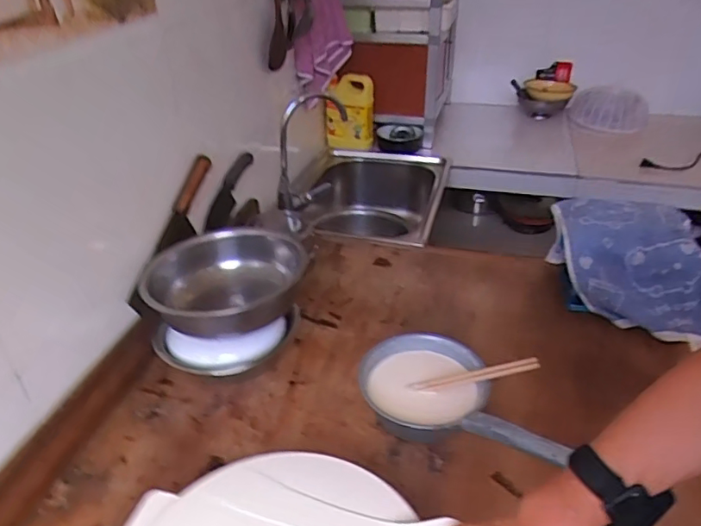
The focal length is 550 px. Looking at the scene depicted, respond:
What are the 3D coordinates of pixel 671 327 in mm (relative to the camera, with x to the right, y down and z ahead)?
(544, 109, 936)

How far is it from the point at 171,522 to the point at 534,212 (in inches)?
60.77

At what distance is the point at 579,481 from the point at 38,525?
624 mm

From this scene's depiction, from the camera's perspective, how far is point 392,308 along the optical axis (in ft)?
3.35

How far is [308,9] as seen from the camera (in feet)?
4.07

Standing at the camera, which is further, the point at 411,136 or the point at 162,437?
the point at 411,136

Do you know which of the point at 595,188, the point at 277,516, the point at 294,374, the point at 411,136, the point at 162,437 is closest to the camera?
the point at 277,516

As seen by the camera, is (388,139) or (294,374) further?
(388,139)

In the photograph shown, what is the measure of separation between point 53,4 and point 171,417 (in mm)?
556

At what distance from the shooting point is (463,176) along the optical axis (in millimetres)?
1601

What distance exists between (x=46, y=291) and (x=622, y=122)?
5.871 feet

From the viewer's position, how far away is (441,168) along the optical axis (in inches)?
59.87

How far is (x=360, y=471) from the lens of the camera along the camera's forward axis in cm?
59.8

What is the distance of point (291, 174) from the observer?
1777 millimetres

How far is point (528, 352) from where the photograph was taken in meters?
0.93

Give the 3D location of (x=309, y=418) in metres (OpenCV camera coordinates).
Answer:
(-0.060, 0.225, 0.799)

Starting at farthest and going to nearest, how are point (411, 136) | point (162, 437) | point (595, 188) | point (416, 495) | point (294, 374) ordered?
point (411, 136) > point (595, 188) > point (294, 374) > point (162, 437) > point (416, 495)

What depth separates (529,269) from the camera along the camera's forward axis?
3.582ft

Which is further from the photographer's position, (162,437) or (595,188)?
(595,188)

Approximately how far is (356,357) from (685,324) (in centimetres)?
56.1

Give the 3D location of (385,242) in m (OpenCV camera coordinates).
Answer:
(0.077, -0.044, 1.195)

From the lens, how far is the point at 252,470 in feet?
1.96

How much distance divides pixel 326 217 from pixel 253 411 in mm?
810
